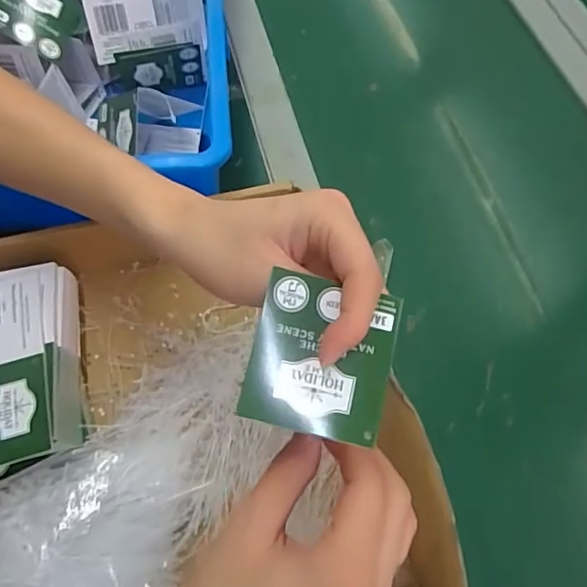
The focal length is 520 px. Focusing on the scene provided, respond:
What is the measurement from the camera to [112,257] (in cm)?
39.8

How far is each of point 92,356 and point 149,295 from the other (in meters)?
0.061

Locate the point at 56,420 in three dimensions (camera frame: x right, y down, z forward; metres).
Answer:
(-0.145, 0.078, 0.316)

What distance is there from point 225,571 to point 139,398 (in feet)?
0.528

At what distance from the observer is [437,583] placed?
0.282m

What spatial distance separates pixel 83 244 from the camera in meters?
0.383

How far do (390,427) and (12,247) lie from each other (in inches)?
11.47

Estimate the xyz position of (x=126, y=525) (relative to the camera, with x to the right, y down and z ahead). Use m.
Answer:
(-0.100, 0.139, 0.308)

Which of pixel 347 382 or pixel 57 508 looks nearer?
pixel 347 382

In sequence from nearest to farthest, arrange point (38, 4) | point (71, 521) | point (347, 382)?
point (347, 382), point (71, 521), point (38, 4)

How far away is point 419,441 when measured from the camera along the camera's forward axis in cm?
31.4

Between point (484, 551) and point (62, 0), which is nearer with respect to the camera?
point (484, 551)

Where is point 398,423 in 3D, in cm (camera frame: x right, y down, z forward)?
(6.6, 8.1, 32.3)

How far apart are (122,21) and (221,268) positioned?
0.339 m

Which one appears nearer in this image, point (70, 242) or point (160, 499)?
point (160, 499)

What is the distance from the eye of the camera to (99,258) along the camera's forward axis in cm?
39.5

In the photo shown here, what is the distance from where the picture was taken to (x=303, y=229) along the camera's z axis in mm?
243

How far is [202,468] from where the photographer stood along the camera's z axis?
0.331 m

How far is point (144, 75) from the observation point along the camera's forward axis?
476 mm

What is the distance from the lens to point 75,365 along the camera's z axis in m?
0.354

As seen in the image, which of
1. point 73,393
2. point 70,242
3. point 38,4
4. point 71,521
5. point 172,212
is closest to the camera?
point 172,212

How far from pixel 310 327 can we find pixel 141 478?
6.53 inches

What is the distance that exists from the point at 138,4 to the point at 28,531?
428mm
